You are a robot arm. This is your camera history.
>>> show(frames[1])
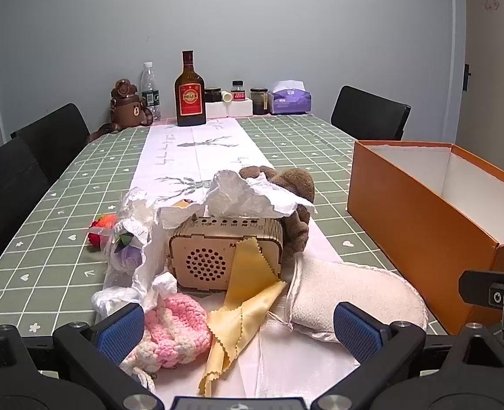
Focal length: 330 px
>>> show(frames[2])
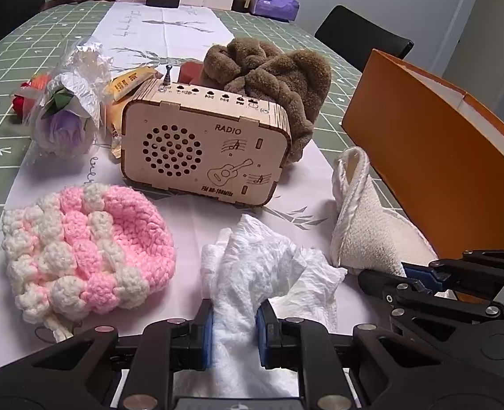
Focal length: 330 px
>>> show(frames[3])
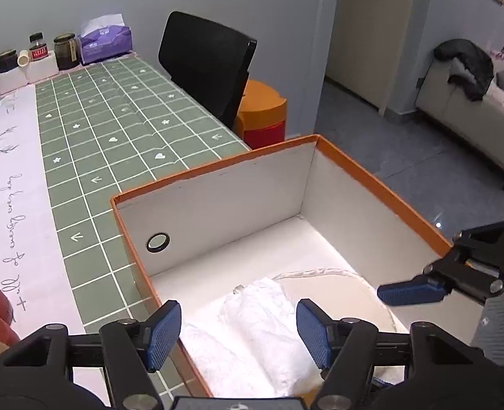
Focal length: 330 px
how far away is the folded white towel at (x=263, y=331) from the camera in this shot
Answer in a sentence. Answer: Its depth is about 8.8 in.
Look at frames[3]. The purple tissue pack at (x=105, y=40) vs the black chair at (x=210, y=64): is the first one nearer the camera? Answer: No.
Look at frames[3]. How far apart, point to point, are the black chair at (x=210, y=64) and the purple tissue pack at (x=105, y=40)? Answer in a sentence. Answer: The distance is about 15.0 in.
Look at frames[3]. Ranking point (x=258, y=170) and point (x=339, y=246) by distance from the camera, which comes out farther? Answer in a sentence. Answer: Point (x=339, y=246) is further.
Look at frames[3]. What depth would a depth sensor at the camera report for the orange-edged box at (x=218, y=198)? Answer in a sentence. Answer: That's 11.9 in.
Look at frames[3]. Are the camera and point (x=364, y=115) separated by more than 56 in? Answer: Yes.
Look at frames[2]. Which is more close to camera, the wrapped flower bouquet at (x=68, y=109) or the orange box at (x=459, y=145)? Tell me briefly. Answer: The wrapped flower bouquet, I think.
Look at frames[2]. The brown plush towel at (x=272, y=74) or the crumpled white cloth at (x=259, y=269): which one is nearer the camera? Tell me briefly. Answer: Should be the crumpled white cloth.
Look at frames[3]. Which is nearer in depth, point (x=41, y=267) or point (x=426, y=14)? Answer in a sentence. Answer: I'd say point (x=41, y=267).
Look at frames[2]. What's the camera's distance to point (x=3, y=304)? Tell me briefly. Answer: Depth: 5.5 in.
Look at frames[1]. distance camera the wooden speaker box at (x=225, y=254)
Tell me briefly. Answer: About 12.8 in.
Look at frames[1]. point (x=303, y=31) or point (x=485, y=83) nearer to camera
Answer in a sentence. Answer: Pretty sure it's point (x=303, y=31).
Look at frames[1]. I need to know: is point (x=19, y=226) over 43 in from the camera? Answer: No.
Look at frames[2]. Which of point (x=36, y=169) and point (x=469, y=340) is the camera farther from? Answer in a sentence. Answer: Point (x=36, y=169) is farther.
